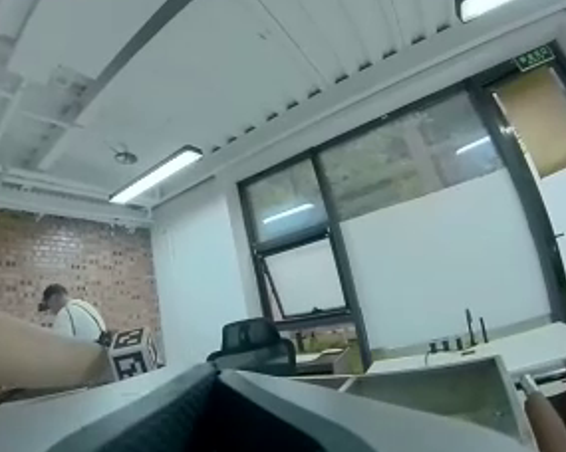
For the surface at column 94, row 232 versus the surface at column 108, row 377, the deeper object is the surface at column 94, row 232.
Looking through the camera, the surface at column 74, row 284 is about 9.0ft away.
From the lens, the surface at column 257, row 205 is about 10.8ft away.
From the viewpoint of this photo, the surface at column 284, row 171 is 10.4ft away.
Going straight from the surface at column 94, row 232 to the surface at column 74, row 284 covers 2.2ft.
